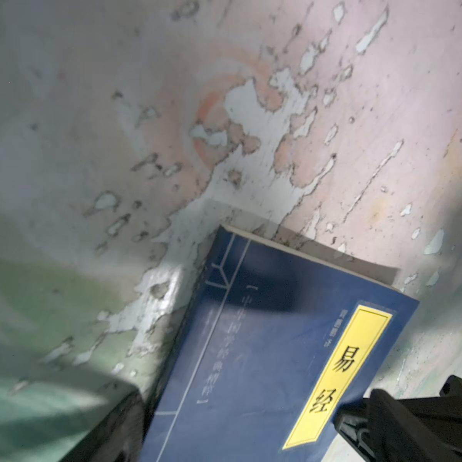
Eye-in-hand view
fingertip-to-blue cover located at (258, 335) distance ... 22 millimetres
the yellow title label located at (369, 321) observed depth ... 128 millimetres
left/right shift for the yellow title label located at (369, 321) ... 58 millimetres to the right
